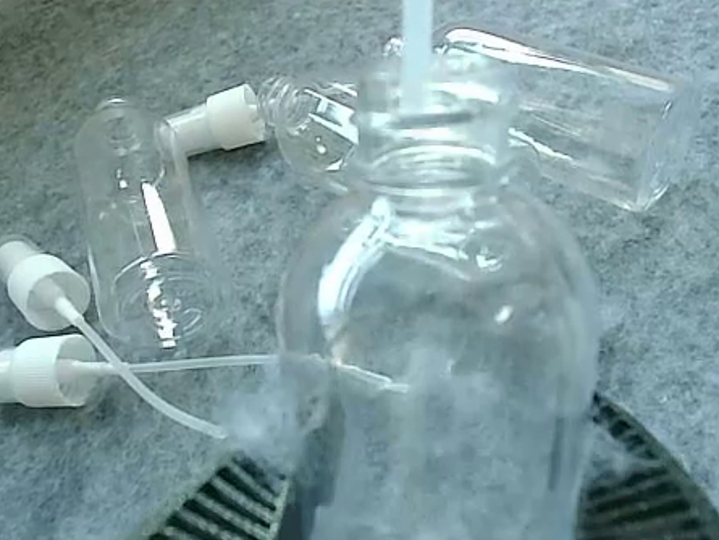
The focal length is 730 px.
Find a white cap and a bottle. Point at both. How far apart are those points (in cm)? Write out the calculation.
White cap: pixel (228, 122), depth ≈ 28.9 cm
Bottle: pixel (155, 275), depth ≈ 26.7 cm
Offset in the image plane ≈ 6.5 cm
Depth offset = 28.9 - 26.7 = 2.2 cm
Total distance = √(offset in the image plane² + depth offset²) = √(6.5² + 2.2²) = 6.9 cm
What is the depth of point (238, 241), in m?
0.27
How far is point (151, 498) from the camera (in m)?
0.21
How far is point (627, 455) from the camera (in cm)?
10.5
